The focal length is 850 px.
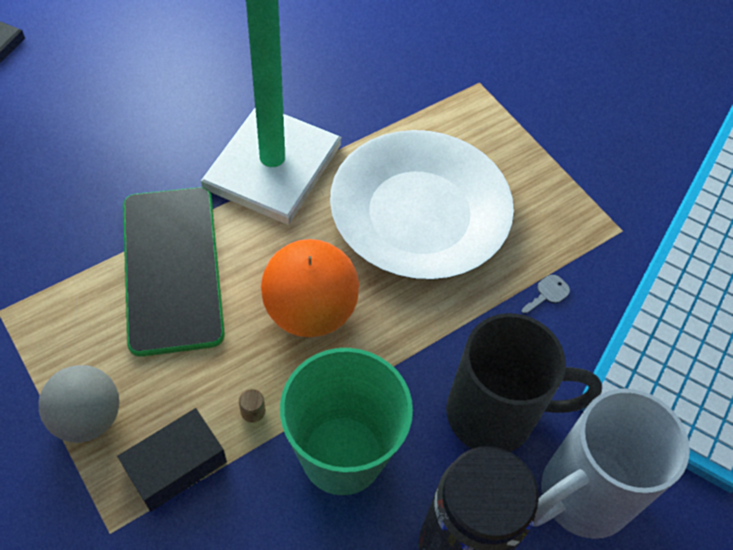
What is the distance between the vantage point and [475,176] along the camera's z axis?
779mm

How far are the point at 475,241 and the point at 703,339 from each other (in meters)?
0.205

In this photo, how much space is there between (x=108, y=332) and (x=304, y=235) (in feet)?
0.610

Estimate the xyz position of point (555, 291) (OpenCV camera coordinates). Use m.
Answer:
(0.163, 0.014, 0.730)

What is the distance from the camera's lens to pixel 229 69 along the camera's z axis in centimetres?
85.1

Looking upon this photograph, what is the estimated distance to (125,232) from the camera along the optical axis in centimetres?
73.2

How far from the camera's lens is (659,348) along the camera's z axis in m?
0.690

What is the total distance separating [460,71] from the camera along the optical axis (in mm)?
867

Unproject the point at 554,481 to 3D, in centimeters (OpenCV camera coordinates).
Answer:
(13.5, 14.8, 60.6)

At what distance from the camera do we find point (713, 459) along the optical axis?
2.106 ft

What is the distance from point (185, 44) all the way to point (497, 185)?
1.168ft

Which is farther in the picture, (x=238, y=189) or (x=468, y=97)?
(x=468, y=97)

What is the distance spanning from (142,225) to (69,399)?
19.0 cm

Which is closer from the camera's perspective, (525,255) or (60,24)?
(525,255)

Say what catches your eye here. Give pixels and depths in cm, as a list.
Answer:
- phone [171, 272]: 71.3 cm
- mug [514, 373]: 67.3 cm
- cylinder [252, 405]: 64.0 cm
- key [549, 291]: 72.9 cm

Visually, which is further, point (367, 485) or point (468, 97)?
point (468, 97)

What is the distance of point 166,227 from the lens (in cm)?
73.6

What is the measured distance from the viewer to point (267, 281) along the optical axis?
0.658 m
